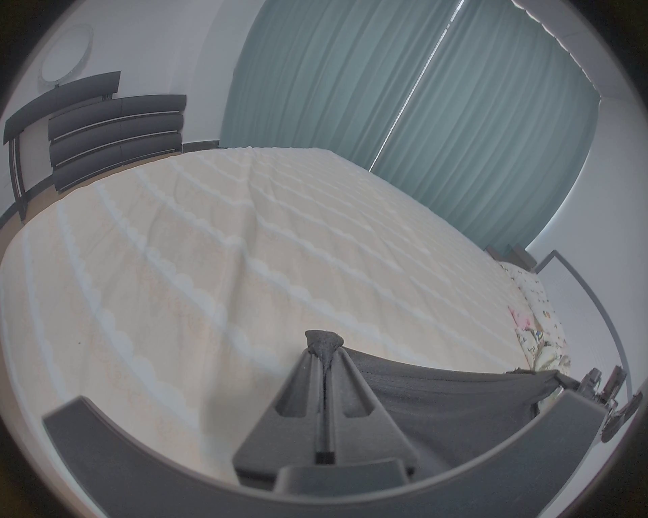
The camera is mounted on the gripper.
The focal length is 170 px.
the point at 252,357 further from lens than the point at 461,301
Answer:
no
Please report how much more distance separates the camera from the point at 406,231 than from the point at 245,343. Give it in centimeters. Tell me briefly.
Answer:
Roughly 34.1 cm farther from the camera.
From this vantage point, how far off is the point at 310,192? Give it in centimeters. Tell me briefly.
Answer:
The depth is 40.1 cm.
